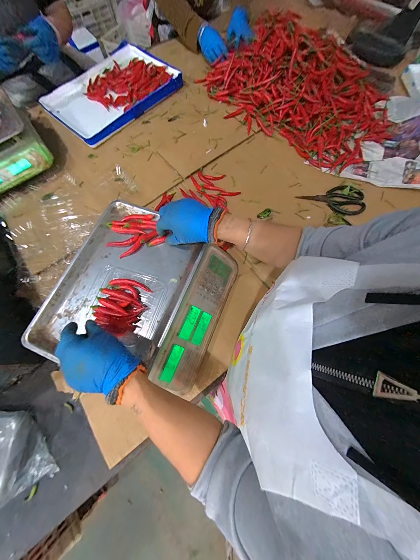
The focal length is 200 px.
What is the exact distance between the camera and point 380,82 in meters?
0.671

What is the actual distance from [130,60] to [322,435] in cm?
116.9

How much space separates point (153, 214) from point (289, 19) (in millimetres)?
754

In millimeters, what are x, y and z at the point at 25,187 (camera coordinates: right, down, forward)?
(-558, -280, 615)

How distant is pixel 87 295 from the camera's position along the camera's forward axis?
405 mm

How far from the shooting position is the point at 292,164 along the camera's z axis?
0.623m

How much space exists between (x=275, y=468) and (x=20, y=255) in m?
0.689

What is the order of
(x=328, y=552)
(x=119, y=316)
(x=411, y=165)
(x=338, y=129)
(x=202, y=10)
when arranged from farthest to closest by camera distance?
(x=202, y=10) > (x=338, y=129) > (x=411, y=165) > (x=119, y=316) > (x=328, y=552)

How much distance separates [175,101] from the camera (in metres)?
0.721

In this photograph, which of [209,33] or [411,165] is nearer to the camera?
[411,165]

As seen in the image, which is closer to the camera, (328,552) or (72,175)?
(328,552)

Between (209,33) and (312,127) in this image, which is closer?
(312,127)

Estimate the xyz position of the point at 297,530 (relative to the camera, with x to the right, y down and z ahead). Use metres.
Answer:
(0.065, 0.186, 0.151)

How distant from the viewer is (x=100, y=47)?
178.7 centimetres

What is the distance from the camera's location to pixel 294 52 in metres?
0.616

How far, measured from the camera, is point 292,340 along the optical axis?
201mm

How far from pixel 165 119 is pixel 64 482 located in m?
1.003

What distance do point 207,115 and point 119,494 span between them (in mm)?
1795

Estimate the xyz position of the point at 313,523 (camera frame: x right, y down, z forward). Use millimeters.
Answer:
(73, 171, 143)

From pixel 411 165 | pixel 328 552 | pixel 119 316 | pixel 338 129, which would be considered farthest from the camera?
pixel 338 129

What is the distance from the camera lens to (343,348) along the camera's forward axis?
0.183m

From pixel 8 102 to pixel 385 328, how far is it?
1003 millimetres

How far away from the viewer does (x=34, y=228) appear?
0.556m
